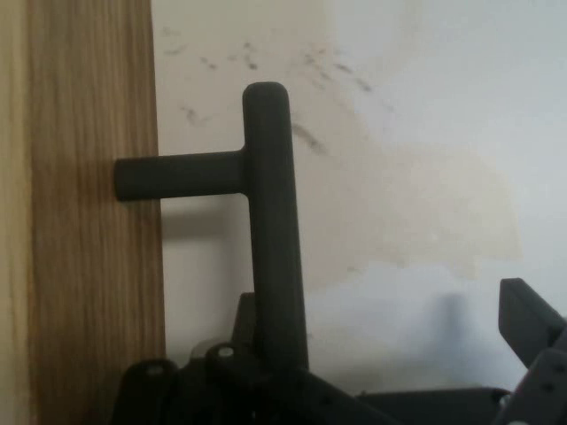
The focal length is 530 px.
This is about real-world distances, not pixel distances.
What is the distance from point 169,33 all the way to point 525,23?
15.8cm

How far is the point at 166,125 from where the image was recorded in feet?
0.78

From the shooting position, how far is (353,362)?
0.728ft

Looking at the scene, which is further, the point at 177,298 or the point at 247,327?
the point at 177,298

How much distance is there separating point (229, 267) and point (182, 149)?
0.186 ft

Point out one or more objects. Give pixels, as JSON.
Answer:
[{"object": "black T-shaped handle", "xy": [270, 221]}]

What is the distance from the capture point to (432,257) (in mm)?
226

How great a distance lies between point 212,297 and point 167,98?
0.09 metres

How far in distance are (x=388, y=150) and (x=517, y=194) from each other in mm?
57

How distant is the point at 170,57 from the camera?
9.55 inches

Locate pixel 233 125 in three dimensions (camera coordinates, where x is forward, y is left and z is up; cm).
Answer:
(23.7, 2.2, 3.8)

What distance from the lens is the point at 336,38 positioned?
9.46 inches

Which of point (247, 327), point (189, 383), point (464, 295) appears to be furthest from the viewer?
point (464, 295)

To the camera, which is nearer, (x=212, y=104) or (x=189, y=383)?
(x=189, y=383)

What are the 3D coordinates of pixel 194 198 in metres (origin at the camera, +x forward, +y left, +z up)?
(0.234, 0.039, 0.006)

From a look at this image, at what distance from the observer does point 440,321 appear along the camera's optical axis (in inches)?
8.76

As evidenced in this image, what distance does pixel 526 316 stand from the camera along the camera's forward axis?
0.510 feet

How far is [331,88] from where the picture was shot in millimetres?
237
